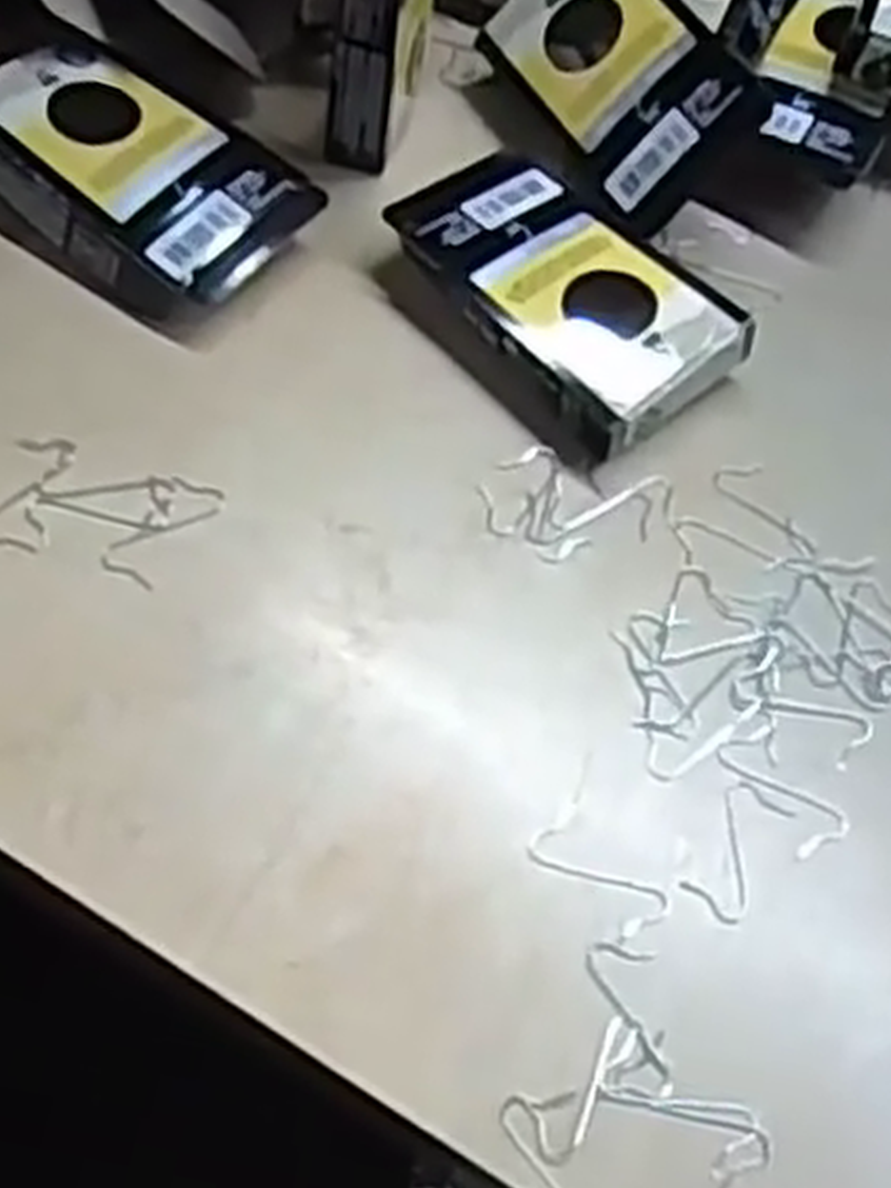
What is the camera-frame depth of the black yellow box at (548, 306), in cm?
44.5
